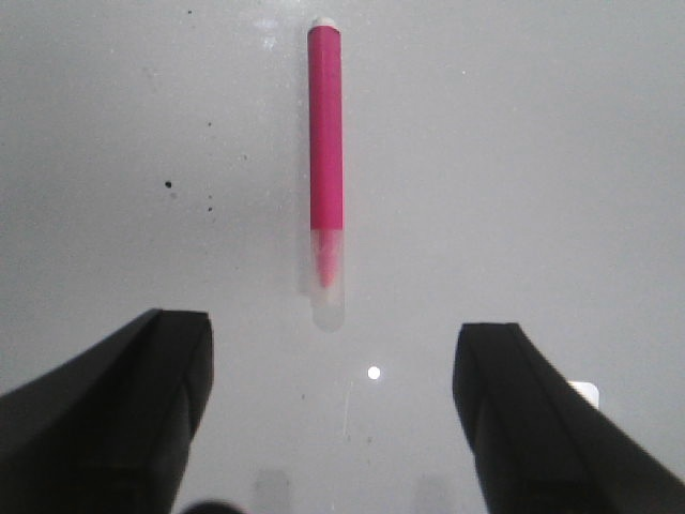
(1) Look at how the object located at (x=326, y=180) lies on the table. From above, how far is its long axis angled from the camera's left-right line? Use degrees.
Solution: About 89°.
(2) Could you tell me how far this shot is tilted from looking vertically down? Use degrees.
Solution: About 2°.
